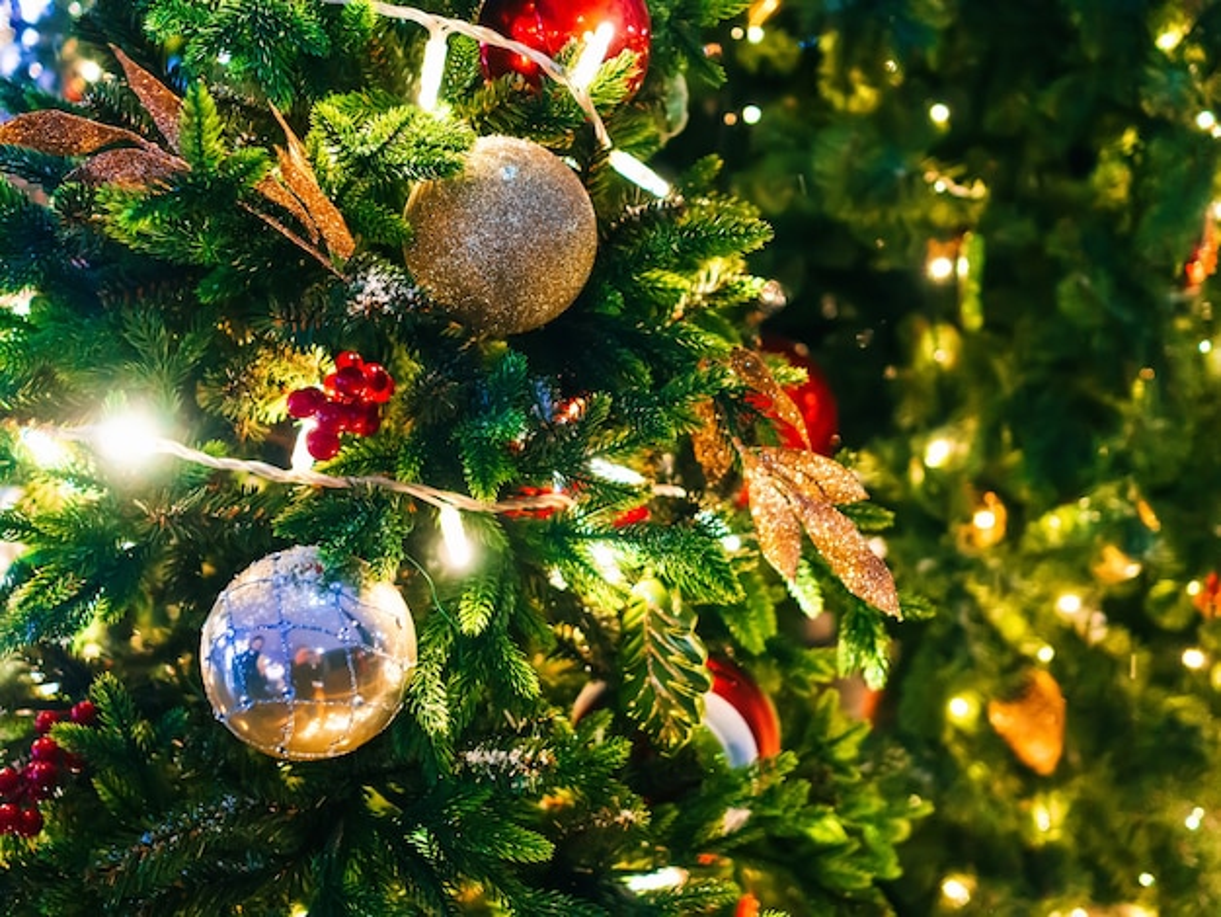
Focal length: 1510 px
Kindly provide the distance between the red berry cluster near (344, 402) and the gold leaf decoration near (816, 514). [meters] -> 0.167 meters
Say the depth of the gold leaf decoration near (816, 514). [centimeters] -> I'd say 52.5 centimeters.
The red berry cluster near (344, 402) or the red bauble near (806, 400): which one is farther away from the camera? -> The red bauble, I'd say.
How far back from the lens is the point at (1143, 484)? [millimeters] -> Around 797 millimeters.
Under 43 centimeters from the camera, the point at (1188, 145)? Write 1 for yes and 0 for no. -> 0
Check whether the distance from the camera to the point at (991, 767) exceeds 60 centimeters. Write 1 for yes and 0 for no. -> 1
